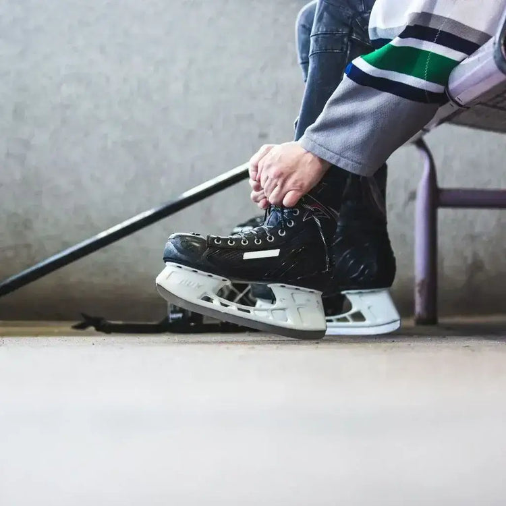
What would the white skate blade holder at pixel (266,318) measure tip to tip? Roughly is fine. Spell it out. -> Two hundred seventy-nine millimetres
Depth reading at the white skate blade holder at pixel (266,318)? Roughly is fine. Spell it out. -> One thousand one hundred forty-three millimetres
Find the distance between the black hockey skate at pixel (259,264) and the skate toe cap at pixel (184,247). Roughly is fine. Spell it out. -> One hundred twenty-one millimetres
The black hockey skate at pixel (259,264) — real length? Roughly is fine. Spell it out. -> Two hundred seventy-nine millimetres
